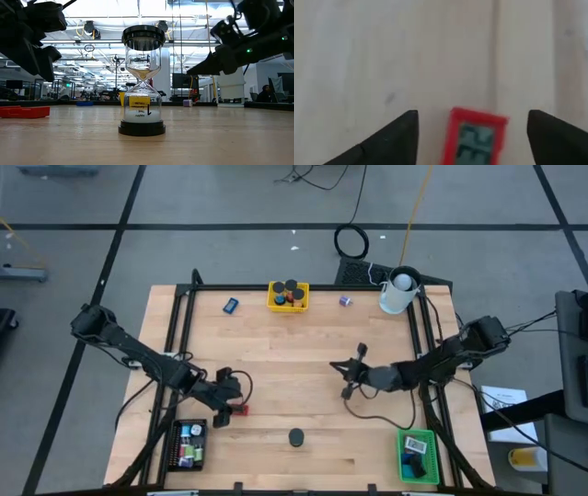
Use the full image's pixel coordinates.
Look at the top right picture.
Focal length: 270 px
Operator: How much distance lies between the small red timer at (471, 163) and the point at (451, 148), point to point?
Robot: 15mm
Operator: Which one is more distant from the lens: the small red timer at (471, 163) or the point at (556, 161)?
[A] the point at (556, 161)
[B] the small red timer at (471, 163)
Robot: [B] the small red timer at (471, 163)
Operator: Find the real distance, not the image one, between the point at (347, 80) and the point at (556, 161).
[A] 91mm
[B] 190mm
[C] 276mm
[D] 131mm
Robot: [D] 131mm
